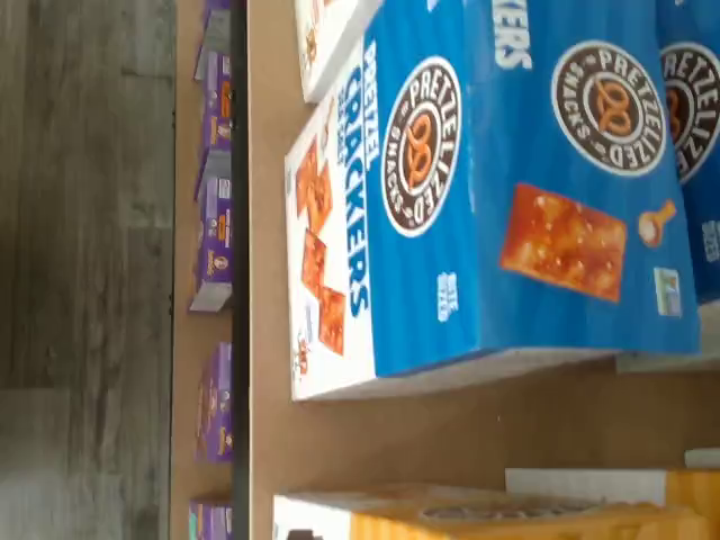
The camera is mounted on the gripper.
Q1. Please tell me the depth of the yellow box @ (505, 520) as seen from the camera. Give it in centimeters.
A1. 17.1cm

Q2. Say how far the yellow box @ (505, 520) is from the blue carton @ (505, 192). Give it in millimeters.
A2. 83mm

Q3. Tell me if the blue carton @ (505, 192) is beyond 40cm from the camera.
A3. Nope

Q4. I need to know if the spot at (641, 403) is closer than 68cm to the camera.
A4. Yep

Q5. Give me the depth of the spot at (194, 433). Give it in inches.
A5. 37.8in

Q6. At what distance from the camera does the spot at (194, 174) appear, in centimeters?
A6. 104.2cm

